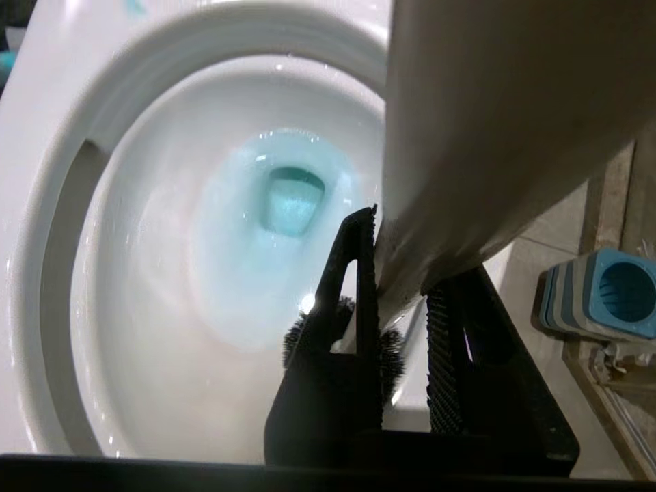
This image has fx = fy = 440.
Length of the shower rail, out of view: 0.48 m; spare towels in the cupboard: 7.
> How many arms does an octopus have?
An octopus has eight arms.
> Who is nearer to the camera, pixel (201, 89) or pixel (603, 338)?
pixel (201, 89)
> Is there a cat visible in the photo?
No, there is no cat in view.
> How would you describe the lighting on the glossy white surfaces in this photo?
Bright light leaves shiny highlights and reflections on them.
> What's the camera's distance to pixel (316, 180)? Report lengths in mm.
497 millimetres
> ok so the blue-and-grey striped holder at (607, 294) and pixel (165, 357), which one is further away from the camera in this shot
the blue-and-grey striped holder at (607, 294)
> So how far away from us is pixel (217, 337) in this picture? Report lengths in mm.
402 millimetres
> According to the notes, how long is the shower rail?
0.48 m
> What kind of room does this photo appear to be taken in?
A bathroom
